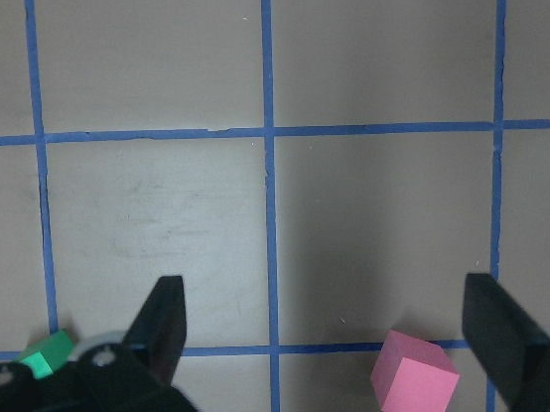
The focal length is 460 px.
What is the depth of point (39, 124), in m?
0.476
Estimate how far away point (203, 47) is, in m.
0.470
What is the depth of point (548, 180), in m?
0.488
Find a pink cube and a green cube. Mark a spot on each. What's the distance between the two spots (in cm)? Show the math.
Pink cube: at (415, 377), depth: about 44.4 cm
Green cube: at (47, 354), depth: about 45.7 cm
Gap in the image plane: about 36.1 cm
Depth gap = 45.7 - 44.4 = 1.3 cm
Distance = sqrt(gap in the image plane^2 + depth gap^2) = sqrt(36.1^2 + 1.3^2) = 36.1 cm
